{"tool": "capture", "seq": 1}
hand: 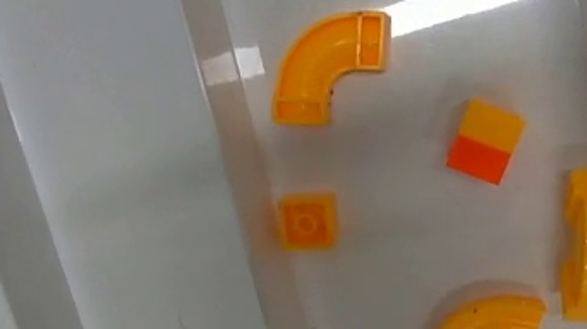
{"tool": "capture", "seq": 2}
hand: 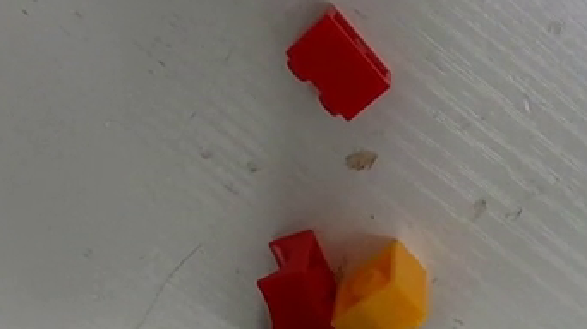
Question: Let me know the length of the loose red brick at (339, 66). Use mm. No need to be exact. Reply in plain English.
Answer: 16mm.

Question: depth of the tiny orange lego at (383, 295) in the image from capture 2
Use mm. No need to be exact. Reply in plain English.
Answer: I'd say 128mm.

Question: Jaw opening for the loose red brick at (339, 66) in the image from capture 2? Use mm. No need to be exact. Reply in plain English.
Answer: It's about 11mm across.

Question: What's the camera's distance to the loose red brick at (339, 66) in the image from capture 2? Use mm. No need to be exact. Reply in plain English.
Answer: The depth is 112mm.

